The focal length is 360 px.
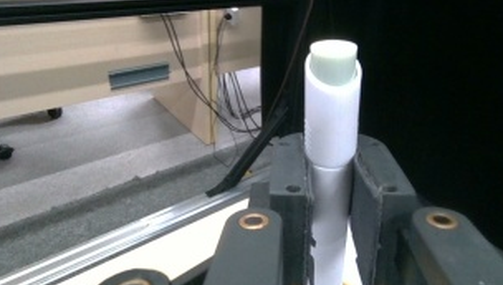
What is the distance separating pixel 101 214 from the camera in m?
1.277

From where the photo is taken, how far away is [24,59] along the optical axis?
1099 millimetres

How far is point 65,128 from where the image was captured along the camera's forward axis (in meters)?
1.715

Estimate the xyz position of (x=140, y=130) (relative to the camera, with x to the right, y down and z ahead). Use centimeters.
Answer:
(-51.1, -5.7, 173.0)

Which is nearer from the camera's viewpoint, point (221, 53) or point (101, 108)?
point (221, 53)

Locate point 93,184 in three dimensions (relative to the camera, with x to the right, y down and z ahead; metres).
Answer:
(-0.580, 0.157, 1.397)

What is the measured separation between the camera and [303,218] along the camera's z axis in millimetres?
78

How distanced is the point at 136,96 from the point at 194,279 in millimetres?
2045

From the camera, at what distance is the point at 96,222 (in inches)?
48.96

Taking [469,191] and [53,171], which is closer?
[469,191]

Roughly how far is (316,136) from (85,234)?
1273mm

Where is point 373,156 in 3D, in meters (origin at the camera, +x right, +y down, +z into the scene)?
(0.032, 0.004, 0.091)

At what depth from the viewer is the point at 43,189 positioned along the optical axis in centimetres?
136.5

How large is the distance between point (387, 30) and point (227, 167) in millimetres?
821

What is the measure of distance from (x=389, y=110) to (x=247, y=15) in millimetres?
664

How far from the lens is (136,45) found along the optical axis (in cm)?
124.8

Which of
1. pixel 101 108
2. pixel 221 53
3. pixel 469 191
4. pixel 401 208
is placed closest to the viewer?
pixel 401 208

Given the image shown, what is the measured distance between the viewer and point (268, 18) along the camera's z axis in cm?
122.1

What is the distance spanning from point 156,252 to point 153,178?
1.096 metres

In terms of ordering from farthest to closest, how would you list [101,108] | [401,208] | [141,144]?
[101,108]
[141,144]
[401,208]

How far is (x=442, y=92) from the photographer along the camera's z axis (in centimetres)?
95.8

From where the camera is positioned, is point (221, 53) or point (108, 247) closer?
point (108, 247)

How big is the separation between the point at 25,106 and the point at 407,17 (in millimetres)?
1167
